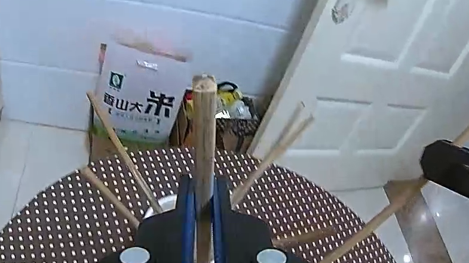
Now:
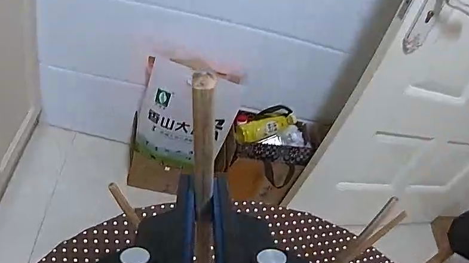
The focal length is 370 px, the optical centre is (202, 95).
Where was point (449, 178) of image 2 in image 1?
[395, 141]
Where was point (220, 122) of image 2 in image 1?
[170, 99]
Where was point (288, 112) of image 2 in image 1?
[233, 88]
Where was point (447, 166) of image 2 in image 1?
[391, 128]
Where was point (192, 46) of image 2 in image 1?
[140, 31]
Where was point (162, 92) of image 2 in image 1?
[115, 75]
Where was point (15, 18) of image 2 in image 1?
out of view
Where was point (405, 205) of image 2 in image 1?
[355, 169]
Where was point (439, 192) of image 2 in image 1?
[387, 156]
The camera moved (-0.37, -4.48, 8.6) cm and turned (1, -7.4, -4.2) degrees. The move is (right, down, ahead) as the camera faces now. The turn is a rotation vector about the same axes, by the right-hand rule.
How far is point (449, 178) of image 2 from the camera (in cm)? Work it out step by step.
Same point in image 1: (395, 141)
Lens distortion: too large to triangulate
Estimated depth: about 113.9 cm
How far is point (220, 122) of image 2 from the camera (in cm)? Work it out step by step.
Same point in image 1: (170, 99)
Lens distortion: small
With the camera's turn undone = (170, 99) rotated by (-1, 7.4, 4.2) degrees = (217, 105)
Shift in y = 105 - 122 = -17 px
Pixels from centre = 105 - 95 = 10 px
Depth = (focal length * move down - pixels from centre * move ahead) / shift = (370 * (-4.48) - 10 * 8.6) / (-17) = (-1657.6 - 86) / (-17) = -1743.6 / (-17) = 102.6 cm
